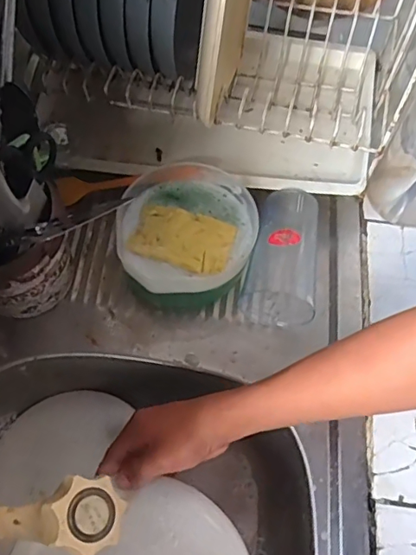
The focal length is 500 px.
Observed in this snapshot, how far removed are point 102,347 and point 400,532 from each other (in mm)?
329

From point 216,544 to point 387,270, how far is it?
332mm

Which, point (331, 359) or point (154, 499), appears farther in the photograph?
point (154, 499)

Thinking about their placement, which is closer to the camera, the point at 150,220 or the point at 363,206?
the point at 150,220

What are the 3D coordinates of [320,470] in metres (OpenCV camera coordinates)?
(0.105, 0.181, 0.476)

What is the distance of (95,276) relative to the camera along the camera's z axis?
0.558 m

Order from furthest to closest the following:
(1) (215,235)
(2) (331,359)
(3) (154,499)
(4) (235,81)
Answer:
1. (4) (235,81)
2. (1) (215,235)
3. (3) (154,499)
4. (2) (331,359)

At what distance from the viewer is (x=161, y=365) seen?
52.1 centimetres

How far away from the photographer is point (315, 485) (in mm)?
472

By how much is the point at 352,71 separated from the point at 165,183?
0.981 ft

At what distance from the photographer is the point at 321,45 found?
662 mm

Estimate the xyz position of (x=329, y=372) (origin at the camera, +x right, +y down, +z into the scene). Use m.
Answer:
(0.093, 0.073, 0.390)

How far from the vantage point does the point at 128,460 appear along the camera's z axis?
1.461 ft

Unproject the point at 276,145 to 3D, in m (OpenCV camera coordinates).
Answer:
(0.080, -0.155, 0.598)

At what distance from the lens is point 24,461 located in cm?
56.1

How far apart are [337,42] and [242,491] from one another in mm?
583

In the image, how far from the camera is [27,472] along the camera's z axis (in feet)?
1.824

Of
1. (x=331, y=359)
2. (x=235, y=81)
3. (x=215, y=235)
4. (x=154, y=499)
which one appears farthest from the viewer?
(x=235, y=81)

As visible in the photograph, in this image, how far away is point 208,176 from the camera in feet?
1.843

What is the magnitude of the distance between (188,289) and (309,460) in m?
0.200

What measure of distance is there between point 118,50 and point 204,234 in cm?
21.9

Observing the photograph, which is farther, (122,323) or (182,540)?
(122,323)

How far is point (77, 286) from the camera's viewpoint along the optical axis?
21.79 inches
